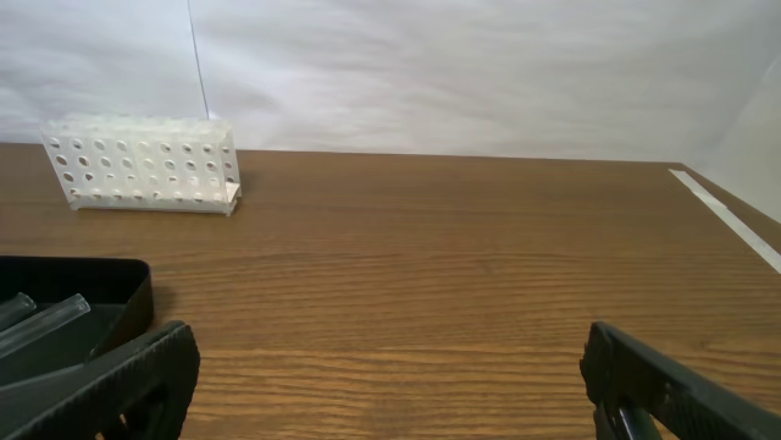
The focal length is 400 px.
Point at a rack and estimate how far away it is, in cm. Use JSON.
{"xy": [144, 165], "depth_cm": 42.3}
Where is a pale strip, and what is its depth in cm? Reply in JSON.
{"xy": [720, 214], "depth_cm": 53.0}
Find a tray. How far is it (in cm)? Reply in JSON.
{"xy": [84, 271], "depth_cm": 31.1}
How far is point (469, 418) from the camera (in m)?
0.27
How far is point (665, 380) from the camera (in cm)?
6.7
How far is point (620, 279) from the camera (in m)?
0.40
